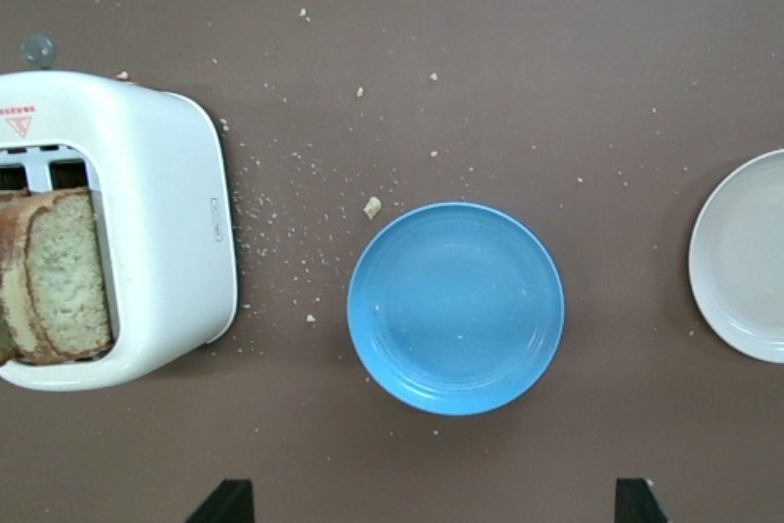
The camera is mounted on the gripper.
<question>If the photo were flipped vertically, which side would the white toaster be on, right or left?</question>
<answer>left</answer>
<question>Hit the white toaster sideways toward the farthest side edge of the frame. Which way is that, left or right?</question>
<answer>right</answer>
